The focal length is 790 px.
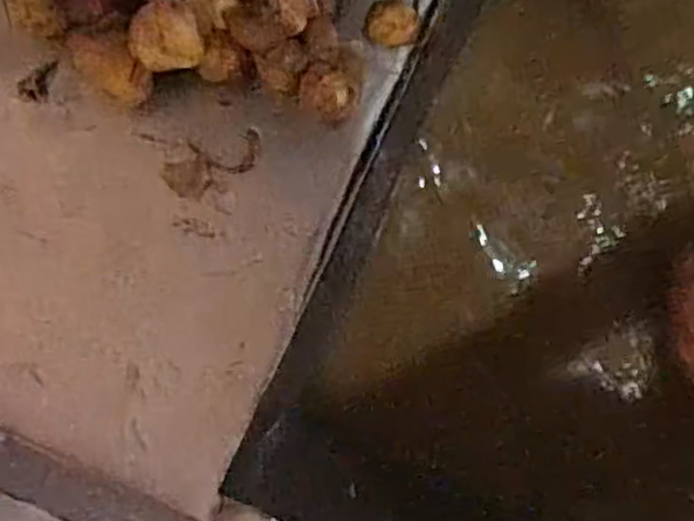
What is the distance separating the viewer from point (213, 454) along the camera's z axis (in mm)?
298

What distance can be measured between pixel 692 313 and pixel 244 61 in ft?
1.04

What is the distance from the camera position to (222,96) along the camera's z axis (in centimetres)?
30.0

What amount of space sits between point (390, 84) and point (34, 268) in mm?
152

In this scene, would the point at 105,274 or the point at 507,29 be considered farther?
the point at 507,29

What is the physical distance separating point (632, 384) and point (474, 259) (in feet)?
0.41

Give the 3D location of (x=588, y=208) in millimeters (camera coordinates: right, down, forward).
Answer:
(150, -32, 486)

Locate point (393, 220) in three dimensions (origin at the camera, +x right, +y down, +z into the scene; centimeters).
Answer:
(2.8, -2.4, 47.8)

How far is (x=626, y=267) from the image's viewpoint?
0.48 metres

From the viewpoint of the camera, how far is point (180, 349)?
299mm

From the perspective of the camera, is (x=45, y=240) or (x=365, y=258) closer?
(x=45, y=240)

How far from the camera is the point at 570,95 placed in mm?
481

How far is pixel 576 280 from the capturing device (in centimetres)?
48.7

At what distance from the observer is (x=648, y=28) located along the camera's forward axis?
1.536 feet

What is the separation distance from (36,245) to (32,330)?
32 mm

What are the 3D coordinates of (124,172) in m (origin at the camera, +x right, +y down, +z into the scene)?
(-0.084, -0.033, 0.302)

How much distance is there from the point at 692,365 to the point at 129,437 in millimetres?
319

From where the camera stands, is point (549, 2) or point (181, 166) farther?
point (549, 2)

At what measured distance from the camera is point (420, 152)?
480mm

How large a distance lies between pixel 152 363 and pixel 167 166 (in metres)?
0.07

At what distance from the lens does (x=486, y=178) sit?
1.601 feet
